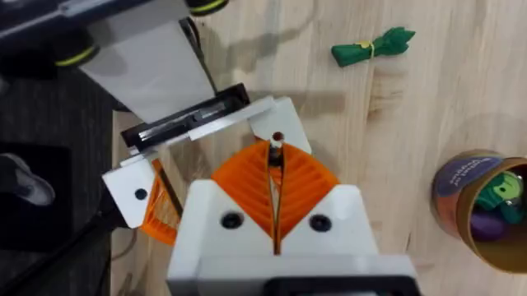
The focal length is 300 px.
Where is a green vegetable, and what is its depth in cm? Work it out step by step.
Pixel: (375, 47)
Endpoints: (335, 59), (414, 35)
Size in pixels = sqrt((414 - 335)^2 + (59 - 35)^2) = 83 px
True size: about 10.3 cm
Distance = focal length * true size / size in pixels = 300 * 10.3 / 83 = 37.2 cm
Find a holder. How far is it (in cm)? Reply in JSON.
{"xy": [464, 194], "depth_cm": 36.3}
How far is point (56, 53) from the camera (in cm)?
12.6
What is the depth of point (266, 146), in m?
0.18
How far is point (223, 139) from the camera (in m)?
0.43
